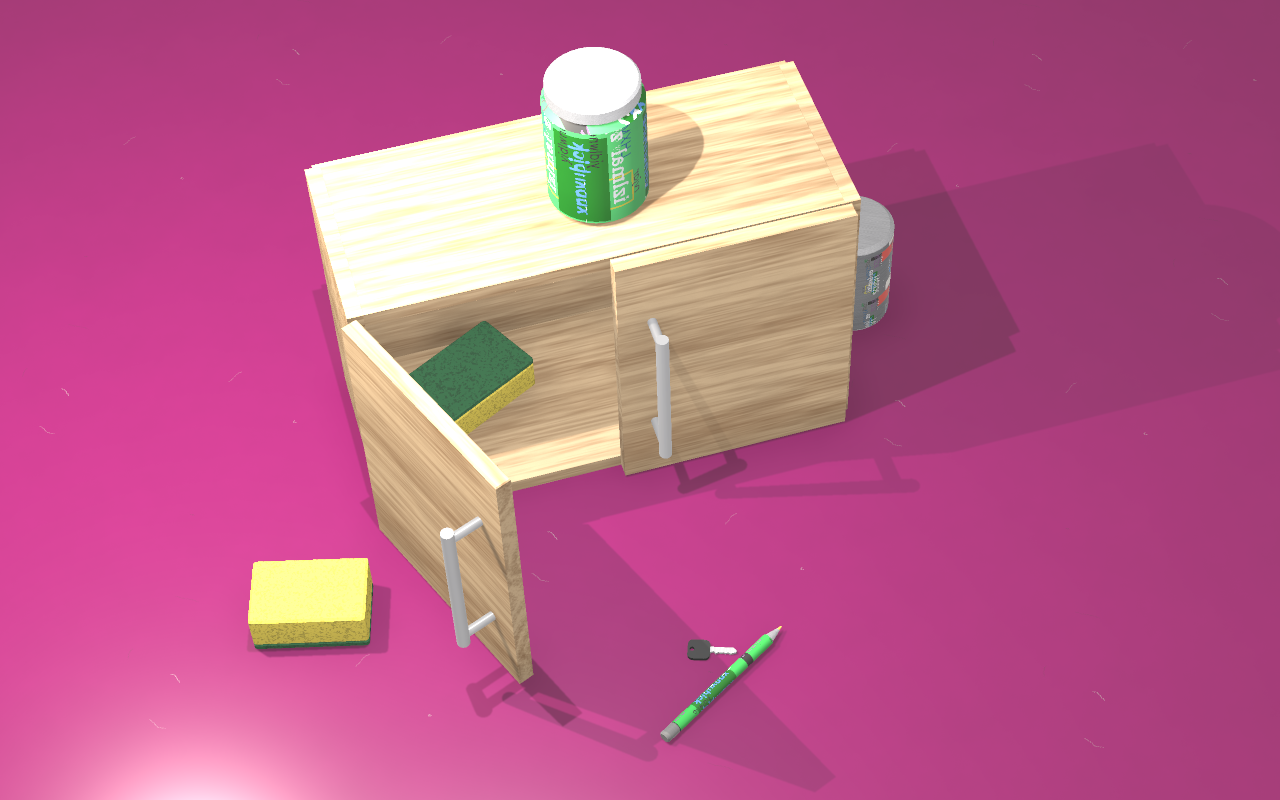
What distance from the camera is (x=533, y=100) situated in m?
2.382

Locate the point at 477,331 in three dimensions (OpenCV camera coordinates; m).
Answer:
(-0.146, -0.062, 2.124)

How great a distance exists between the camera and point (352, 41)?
8.022 feet

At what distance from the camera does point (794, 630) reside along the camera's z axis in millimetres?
1971

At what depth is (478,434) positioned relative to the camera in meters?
2.096

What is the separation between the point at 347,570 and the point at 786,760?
0.398 meters

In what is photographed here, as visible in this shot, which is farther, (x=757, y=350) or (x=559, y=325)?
(x=559, y=325)

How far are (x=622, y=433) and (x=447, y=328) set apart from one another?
0.217 metres

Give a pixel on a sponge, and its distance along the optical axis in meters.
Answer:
[476,376], 2.091 meters

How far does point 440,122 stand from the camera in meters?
2.366

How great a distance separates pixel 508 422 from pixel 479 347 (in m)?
0.073

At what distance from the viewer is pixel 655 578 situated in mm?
2008

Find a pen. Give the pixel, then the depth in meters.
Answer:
(718, 686), 1.927 meters

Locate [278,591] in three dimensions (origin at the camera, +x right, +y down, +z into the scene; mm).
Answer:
(-300, 159, 1962)

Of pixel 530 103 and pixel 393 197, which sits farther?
pixel 530 103

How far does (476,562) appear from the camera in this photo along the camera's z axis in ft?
6.125

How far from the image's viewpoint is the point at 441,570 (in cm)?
195.7

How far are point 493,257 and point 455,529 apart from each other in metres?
0.218

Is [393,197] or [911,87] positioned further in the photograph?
[911,87]
